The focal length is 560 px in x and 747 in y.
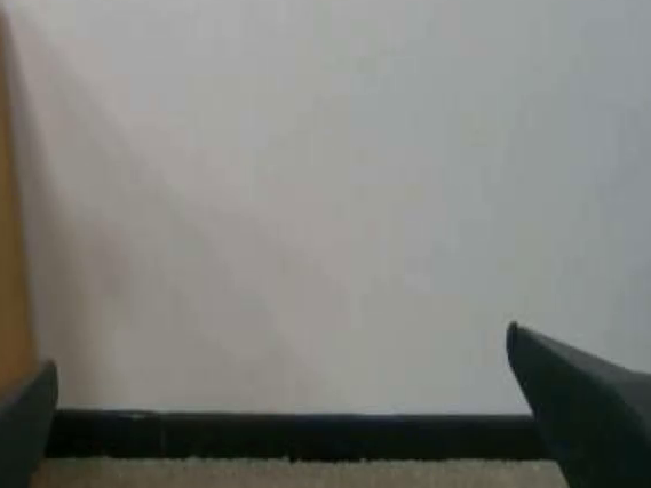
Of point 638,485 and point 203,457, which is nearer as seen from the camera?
point 638,485

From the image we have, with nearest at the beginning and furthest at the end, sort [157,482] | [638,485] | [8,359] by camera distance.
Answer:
[638,485] → [8,359] → [157,482]

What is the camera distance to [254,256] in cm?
64.7

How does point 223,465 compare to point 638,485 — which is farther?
point 223,465

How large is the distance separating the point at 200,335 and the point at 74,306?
0.505ft

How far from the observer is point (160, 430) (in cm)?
68.4

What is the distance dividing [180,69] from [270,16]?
102 millimetres

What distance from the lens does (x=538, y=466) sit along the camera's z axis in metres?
0.76

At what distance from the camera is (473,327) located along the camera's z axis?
2.325ft

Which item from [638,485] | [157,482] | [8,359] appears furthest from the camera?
[157,482]

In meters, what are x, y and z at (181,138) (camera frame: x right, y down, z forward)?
(-0.158, -0.087, 0.602)

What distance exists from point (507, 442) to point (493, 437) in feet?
0.07

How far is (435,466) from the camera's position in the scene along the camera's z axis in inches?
29.12

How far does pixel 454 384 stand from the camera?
0.73 meters

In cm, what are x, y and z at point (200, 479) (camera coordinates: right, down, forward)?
(-15.6, 22.2, 67.4)

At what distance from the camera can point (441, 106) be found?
2.080 feet

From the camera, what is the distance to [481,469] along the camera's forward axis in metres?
0.75

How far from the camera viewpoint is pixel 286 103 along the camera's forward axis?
0.61 metres

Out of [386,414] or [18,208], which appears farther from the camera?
[386,414]

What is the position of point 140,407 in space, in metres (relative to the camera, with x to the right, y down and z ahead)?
(-0.236, 0.156, 0.678)

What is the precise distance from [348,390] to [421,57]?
1.009 ft

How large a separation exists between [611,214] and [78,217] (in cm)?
61.1

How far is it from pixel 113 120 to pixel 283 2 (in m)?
0.20
